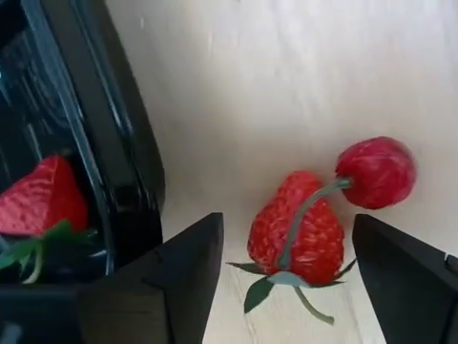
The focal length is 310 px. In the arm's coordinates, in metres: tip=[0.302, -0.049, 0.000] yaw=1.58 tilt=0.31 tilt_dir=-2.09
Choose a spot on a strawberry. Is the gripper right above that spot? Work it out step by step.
Strawberry: pixel (297, 229)
Going straight down, the gripper lands at: (287, 229)
Error right in the image ≈ 0.006 m
Error up in the image ≈ 0.006 m
Image right, in the arm's axes = (cos(yaw), sin(yaw)) = (cos(1.58), sin(1.58)) = (-0.009, 1.000)
Image up, in the arm's axes = (-sin(yaw), cos(yaw)) = (-1.000, -0.009)
Move = error right × image right + error up × image up = 0.006 × (-0.009, 1.000) + 0.006 × (-1.000, -0.009) = (-0.006, 0.006) m
New position = tip + move = (0.302, -0.049) + (-0.006, 0.006) = (0.296, -0.043) m
Distance to move = √((-0.006)² + 0.006²) = 0.008 m
Lined up (within 0.02 m)? 0.008 < 0.02, so yes
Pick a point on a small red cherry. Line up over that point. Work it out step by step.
Small red cherry: pixel (377, 172)
Going straight down, the gripper lands at: (287, 229)
Error right in the image ≈ 0.028 m
Error up in the image ≈ 0.023 m
Image right, in the arm's axes = (cos(yaw), sin(yaw)) = (cos(1.58), sin(1.58)) = (-0.009, 1.000)
Image up, in the arm's axes = (-sin(yaw), cos(yaw)) = (-1.000, -0.009)
Move = error right × image right + error up × image up = 0.028 × (-0.009, 1.000) + 0.023 × (-1.000, -0.009) = (-0.023, 0.028) m
New position = tip + move = (0.302, -0.049) + (-0.023, 0.028) = (0.279, -0.021) m
Distance to move = √((-0.023)² + 0.028²) = 0.036 m
Lined up already (within 0.02 m)? 0.036 ≥ 0.02, so no
